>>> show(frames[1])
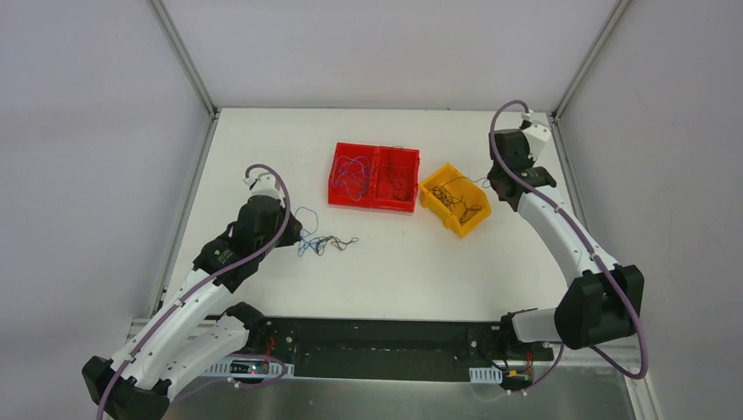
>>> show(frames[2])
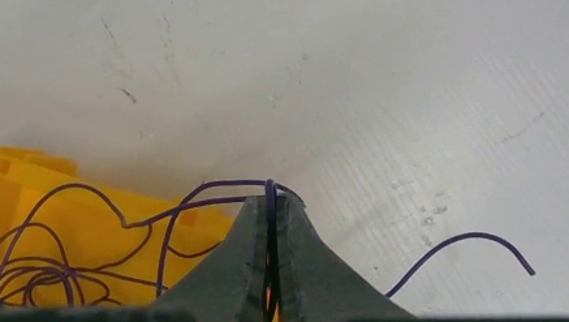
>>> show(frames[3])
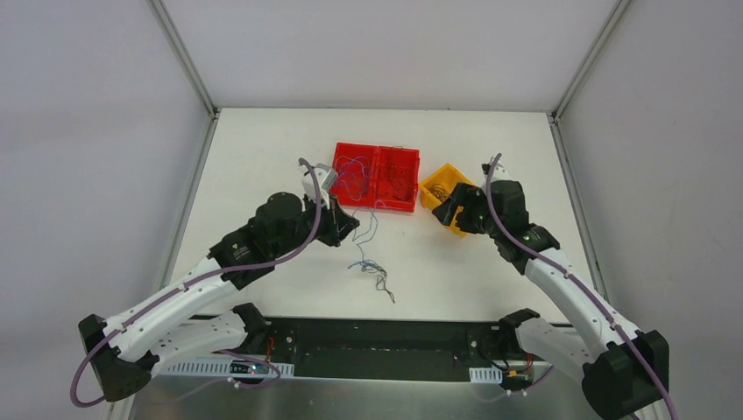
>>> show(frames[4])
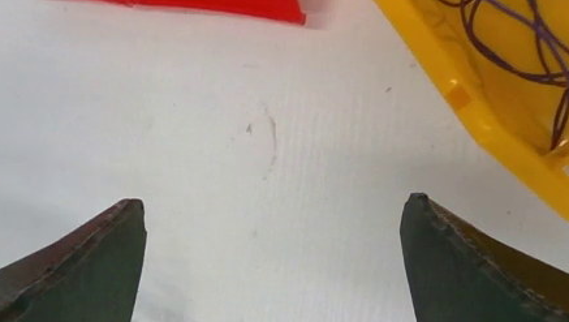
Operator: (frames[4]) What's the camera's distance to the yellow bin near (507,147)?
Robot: 20 centimetres
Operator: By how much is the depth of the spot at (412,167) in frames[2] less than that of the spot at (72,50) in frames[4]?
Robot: 7 centimetres
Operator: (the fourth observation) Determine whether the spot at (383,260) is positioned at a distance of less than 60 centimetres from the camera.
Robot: Yes
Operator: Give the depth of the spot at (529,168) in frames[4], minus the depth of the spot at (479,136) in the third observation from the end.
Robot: -13 centimetres
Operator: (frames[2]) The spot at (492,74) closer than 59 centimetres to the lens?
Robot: Yes
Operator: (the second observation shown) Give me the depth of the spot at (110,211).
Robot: 33 centimetres
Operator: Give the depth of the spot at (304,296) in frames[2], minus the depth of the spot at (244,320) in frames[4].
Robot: -25 centimetres
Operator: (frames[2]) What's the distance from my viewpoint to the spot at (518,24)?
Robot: 34 centimetres
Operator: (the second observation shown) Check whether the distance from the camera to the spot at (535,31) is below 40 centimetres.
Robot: Yes
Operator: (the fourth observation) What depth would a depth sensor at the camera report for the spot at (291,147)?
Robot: 32 centimetres
